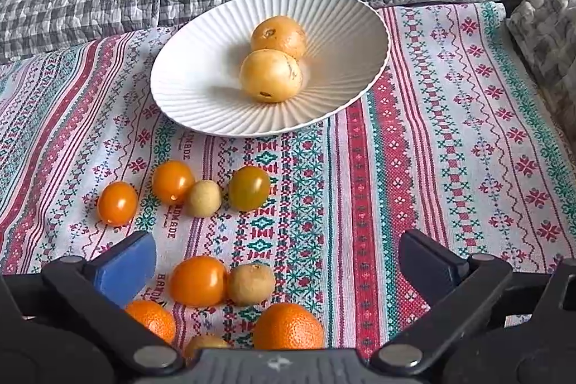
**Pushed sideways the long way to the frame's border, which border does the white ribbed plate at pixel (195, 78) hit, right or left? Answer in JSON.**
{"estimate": "right"}

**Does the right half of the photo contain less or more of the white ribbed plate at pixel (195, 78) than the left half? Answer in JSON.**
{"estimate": "less"}

